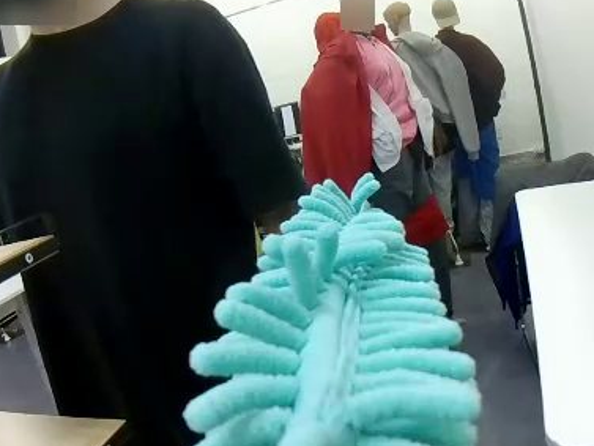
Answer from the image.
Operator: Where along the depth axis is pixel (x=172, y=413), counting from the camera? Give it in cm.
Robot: 69
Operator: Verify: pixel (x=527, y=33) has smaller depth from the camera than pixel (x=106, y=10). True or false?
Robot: false
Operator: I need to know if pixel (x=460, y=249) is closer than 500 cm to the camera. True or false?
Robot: true
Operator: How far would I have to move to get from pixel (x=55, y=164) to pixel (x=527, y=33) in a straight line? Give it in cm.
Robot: 321
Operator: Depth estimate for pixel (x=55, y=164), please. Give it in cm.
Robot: 63
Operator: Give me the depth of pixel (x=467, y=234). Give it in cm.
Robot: 347
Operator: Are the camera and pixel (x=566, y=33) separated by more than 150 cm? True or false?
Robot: true
